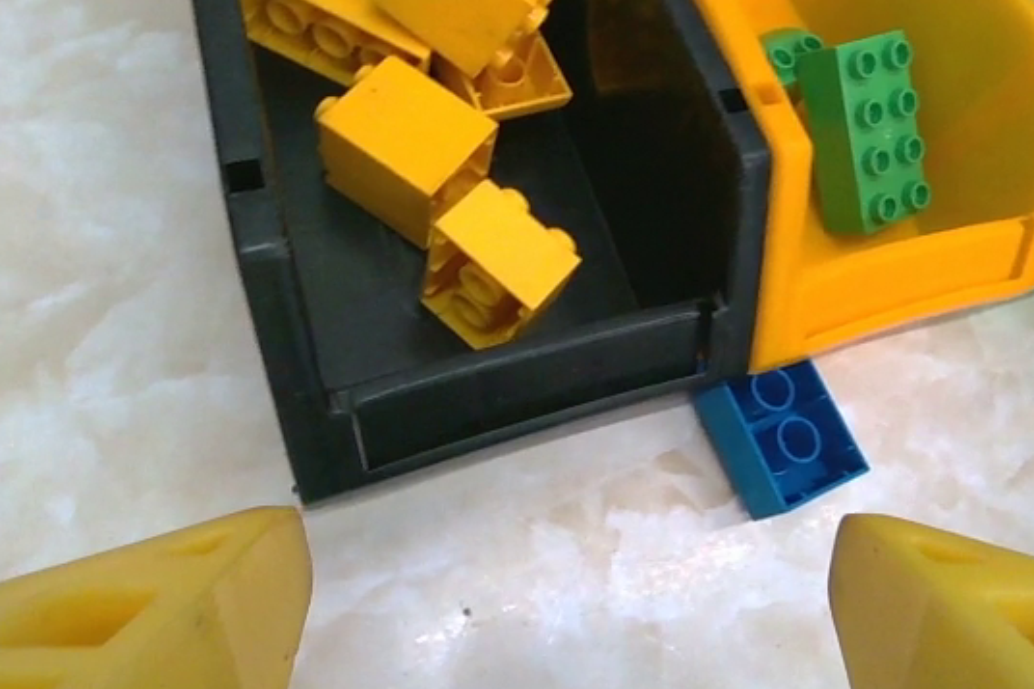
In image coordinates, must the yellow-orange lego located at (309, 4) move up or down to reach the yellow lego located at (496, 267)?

Down.

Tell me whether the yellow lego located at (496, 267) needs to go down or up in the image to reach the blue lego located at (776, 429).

Down.

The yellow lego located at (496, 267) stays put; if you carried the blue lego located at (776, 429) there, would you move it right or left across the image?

Left.

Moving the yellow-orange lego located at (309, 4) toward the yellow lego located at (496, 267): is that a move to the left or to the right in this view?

Right.

